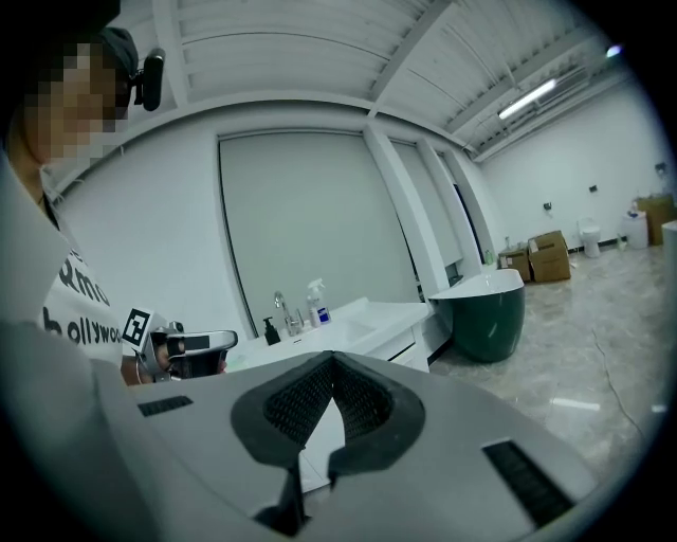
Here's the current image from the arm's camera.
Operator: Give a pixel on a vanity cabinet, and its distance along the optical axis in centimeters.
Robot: (353,323), 80 centimeters
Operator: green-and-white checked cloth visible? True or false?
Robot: False.
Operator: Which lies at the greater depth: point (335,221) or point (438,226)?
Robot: point (438,226)
